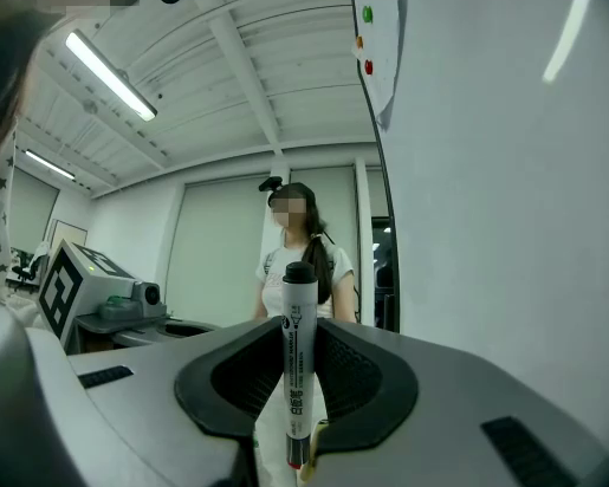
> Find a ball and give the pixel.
This photo doesn't show any ball.
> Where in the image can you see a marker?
x=296, y=329
